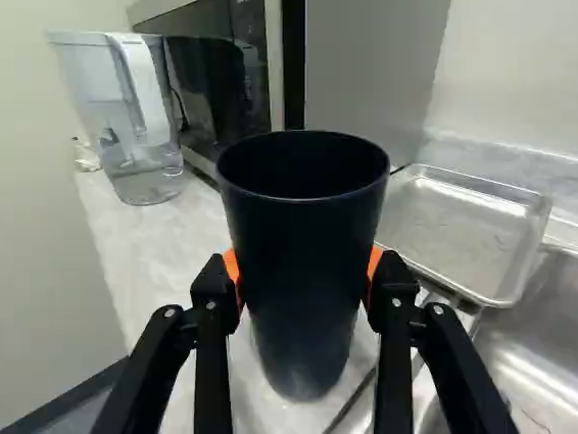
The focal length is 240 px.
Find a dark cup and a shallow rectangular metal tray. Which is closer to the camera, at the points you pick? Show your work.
Dark cup: pixel (304, 191), depth ≈ 16.2 cm
Shallow rectangular metal tray: pixel (470, 232), depth ≈ 35.1 cm
Comparison: 16.2 < 35.1
Answer: dark cup
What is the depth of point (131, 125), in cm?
35.5
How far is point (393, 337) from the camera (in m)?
0.106
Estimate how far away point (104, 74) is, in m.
0.314
